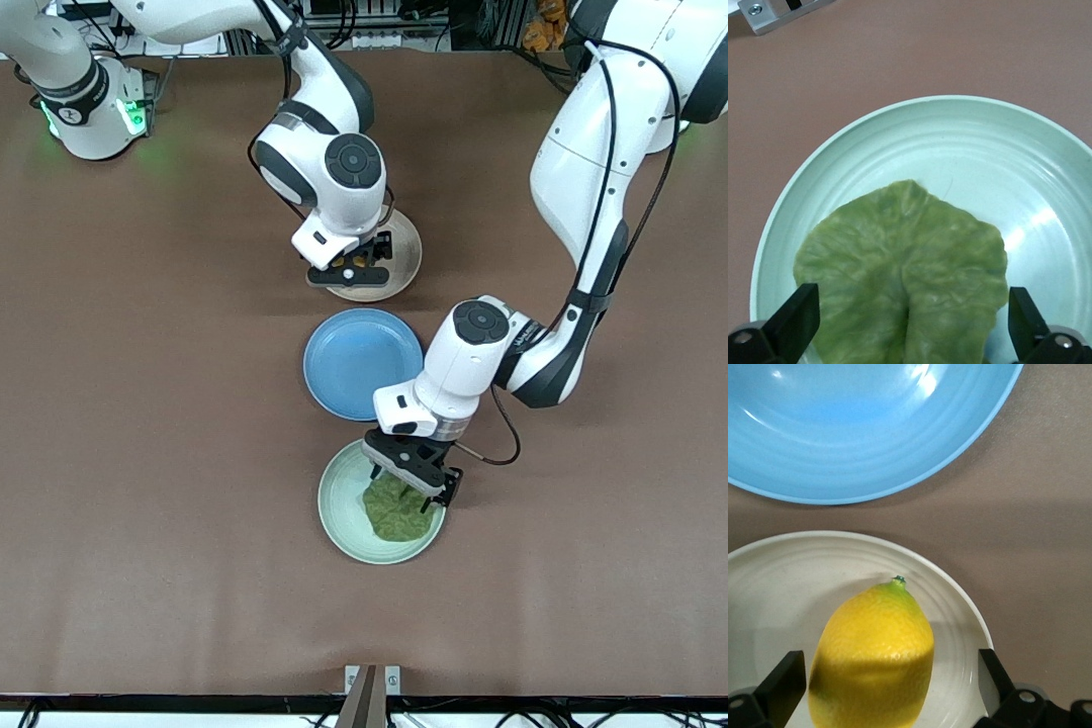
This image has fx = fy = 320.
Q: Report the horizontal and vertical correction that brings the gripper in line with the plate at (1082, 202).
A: Right 0.093 m, then up 0.048 m.
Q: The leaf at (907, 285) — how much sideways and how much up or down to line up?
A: Left 0.003 m, then up 0.009 m.
